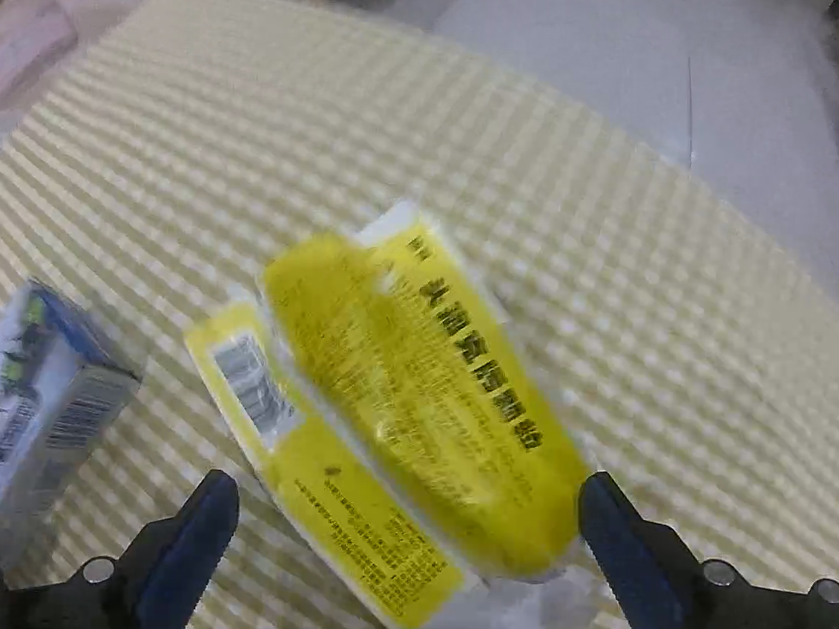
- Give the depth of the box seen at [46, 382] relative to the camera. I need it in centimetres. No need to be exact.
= 10
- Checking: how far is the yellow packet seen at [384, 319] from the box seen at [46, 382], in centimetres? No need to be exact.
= 10
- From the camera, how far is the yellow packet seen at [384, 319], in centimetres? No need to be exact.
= 11
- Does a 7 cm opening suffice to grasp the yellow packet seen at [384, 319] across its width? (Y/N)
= Y
